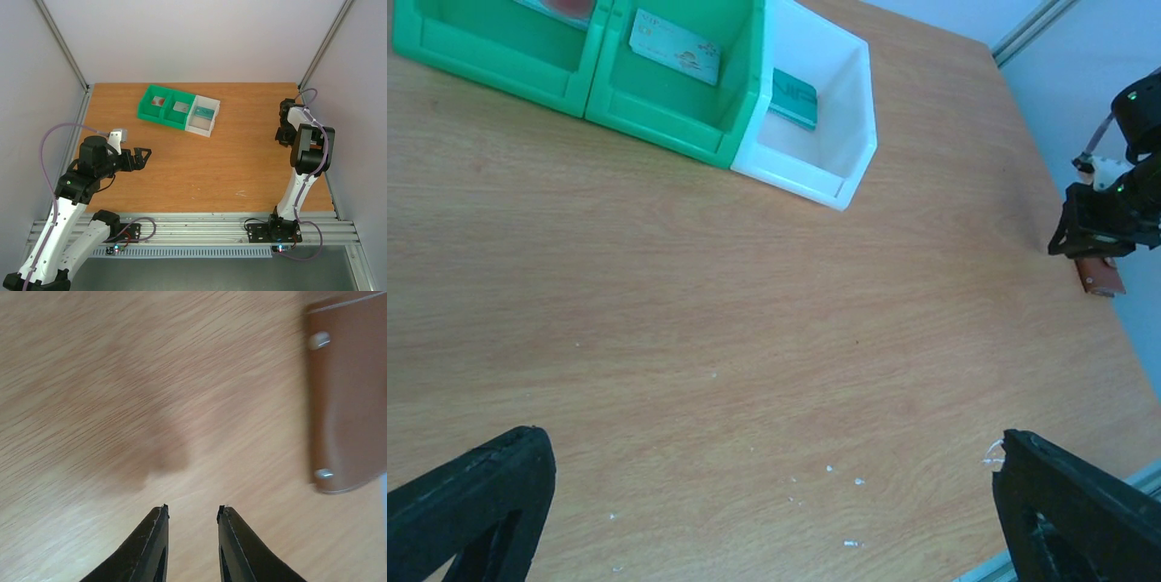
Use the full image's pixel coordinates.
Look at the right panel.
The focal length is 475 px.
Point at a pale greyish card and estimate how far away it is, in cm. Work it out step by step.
Pixel: (673, 47)
Edge pixels: (633, 28), (718, 67)
Apparent size = sqrt((718 - 633)^2 + (67 - 28)^2) = 94 px
Real size ≈ 8.8 cm
Distance from the camera = focal length * real size / apparent size = 475 * 8.8 / 94 = 44.5 cm
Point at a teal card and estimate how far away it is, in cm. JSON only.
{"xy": [796, 97], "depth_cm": 52.1}
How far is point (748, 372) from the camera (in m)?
0.37
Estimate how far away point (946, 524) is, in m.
0.40
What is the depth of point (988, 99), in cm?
75.6
